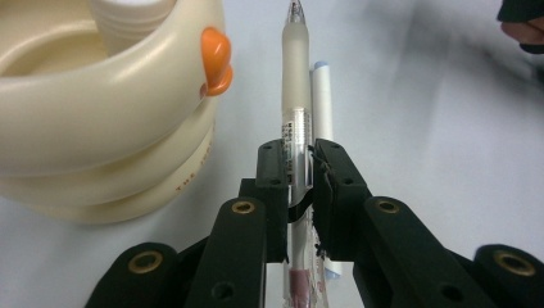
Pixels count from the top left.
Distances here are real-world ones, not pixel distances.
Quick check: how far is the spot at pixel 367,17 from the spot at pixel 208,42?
23.0 centimeters
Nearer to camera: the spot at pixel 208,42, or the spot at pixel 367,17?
the spot at pixel 208,42
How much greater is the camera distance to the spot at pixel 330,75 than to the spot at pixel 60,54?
7.5 centimeters
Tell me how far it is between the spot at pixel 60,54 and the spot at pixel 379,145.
19.9 centimeters
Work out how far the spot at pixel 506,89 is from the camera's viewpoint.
26.6 centimeters
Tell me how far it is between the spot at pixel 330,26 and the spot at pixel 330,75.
5.5 centimeters
